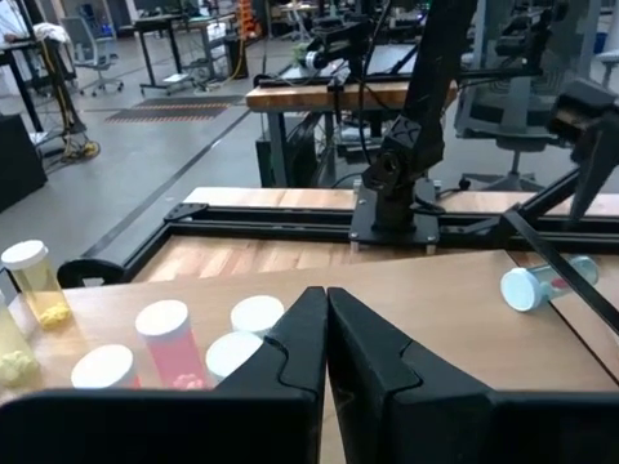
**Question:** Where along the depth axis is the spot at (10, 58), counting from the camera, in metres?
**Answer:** 3.64 metres.

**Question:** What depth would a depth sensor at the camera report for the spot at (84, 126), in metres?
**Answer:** 4.37 metres.

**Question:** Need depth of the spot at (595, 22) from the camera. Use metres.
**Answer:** 1.51 metres.

